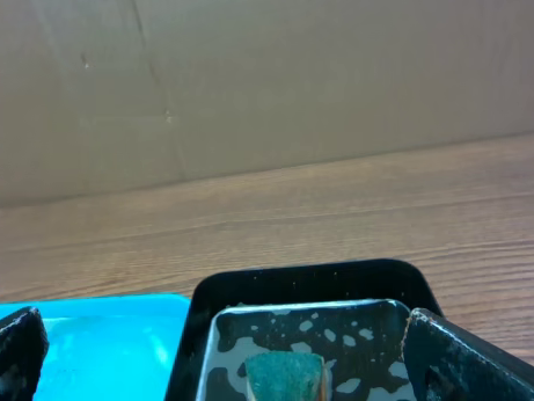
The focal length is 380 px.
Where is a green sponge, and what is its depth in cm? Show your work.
Pixel: (286, 376)
Endpoints: (246, 375), (324, 375)
Apparent size = 324 - 246 = 78 px
Actual size ≈ 5.2 cm
Depth = focal length · actual size / apparent size = 380 · 5.2 / 78 = 25.3 cm
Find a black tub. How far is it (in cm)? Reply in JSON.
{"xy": [320, 282], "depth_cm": 32.8}
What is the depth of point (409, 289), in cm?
30.1
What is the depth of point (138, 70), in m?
0.575
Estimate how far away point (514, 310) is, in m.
0.292
